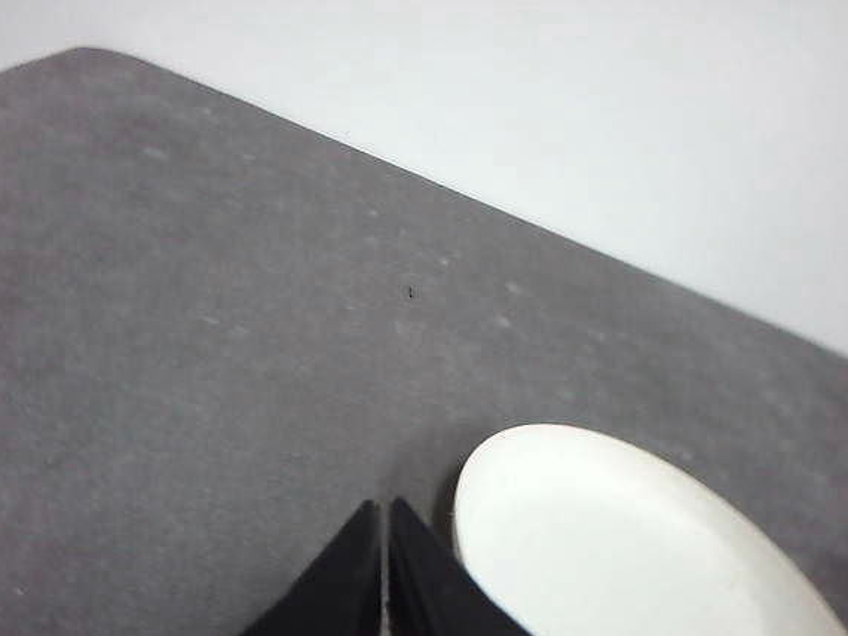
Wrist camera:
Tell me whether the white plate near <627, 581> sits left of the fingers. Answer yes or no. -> no
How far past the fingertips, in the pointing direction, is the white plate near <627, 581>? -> 6 inches
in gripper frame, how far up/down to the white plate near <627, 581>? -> 6 inches down
